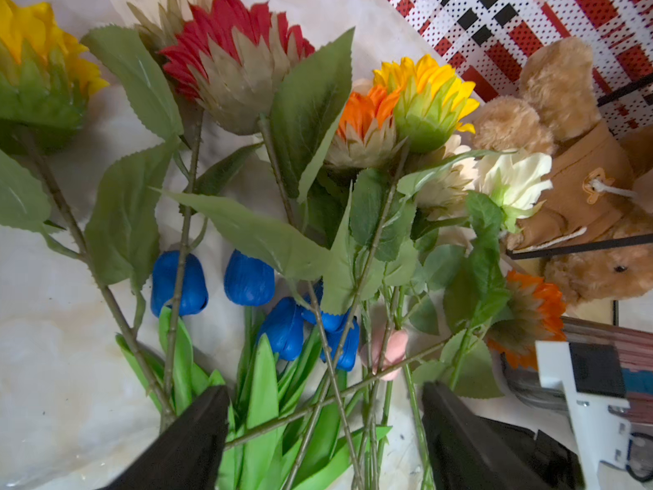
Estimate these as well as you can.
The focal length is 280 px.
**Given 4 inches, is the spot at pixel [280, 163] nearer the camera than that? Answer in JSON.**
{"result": false}

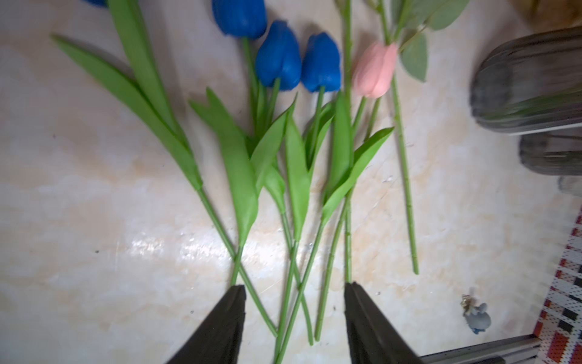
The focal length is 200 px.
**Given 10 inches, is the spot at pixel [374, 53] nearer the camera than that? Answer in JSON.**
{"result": true}

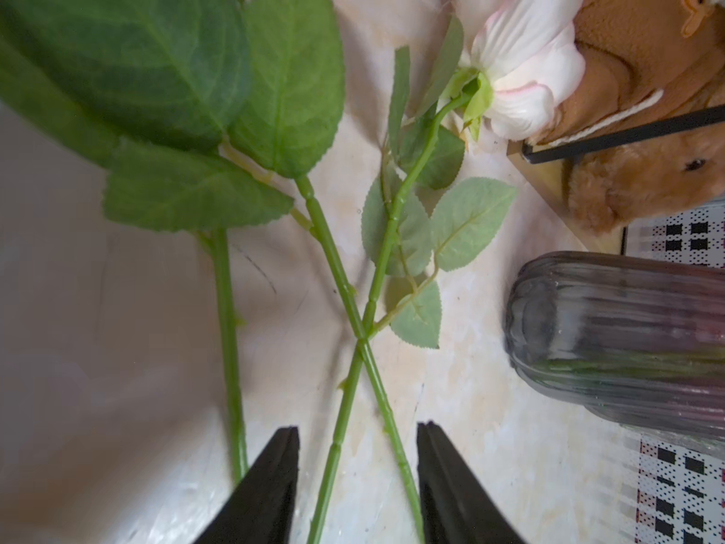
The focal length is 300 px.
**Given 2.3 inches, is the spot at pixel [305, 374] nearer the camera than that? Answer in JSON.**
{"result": false}

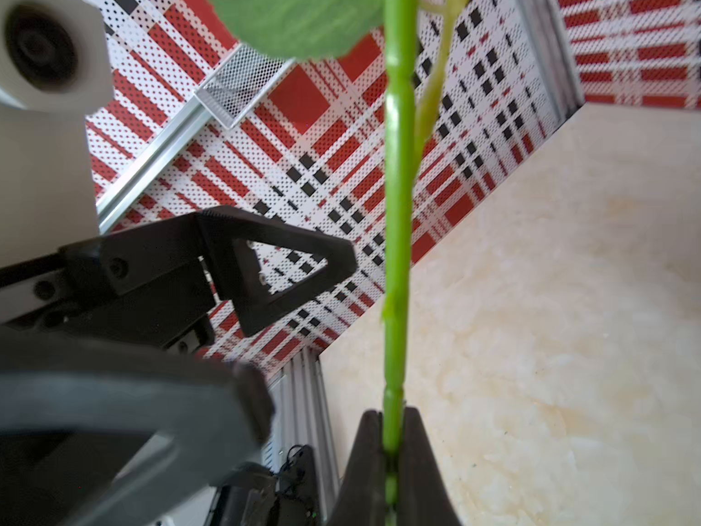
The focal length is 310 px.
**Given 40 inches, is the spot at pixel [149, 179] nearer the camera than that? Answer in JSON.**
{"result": true}

